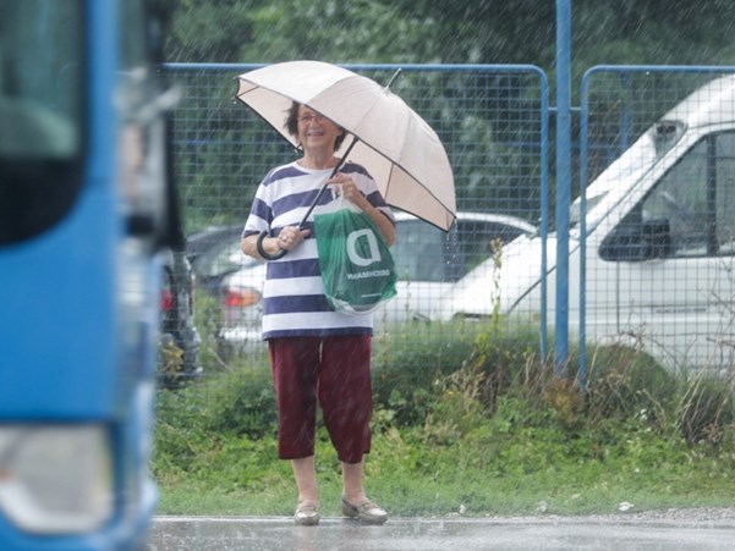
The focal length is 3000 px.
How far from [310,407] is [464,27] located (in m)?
18.9

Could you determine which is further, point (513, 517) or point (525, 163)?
point (525, 163)

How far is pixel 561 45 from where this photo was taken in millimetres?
17605

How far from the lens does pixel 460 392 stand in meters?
17.3

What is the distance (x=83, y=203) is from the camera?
5706 millimetres

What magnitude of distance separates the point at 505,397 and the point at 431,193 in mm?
4190

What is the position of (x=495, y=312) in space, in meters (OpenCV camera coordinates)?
(0.75, 0.21, 17.51)

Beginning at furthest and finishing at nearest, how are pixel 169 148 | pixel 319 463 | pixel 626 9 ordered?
pixel 626 9 → pixel 319 463 → pixel 169 148

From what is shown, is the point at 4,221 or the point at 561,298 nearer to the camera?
the point at 4,221

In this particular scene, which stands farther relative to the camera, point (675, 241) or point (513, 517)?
point (675, 241)

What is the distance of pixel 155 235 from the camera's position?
7.14 m

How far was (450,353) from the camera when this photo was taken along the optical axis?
17.6 metres

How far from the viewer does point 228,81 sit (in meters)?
17.2

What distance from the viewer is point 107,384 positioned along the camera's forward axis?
5644mm

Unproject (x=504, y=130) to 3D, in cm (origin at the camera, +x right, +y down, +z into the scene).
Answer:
(81, -86, 1779)

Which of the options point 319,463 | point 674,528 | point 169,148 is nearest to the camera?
point 169,148

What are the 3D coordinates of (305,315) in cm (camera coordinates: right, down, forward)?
(-27, 18, 1306)

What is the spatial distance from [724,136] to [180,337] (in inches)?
134

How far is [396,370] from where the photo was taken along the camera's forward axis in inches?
695

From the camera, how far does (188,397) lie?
17.6 m

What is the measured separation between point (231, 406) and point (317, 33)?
15895mm

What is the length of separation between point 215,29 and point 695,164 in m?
21.9

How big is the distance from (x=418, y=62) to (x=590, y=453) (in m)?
14.8
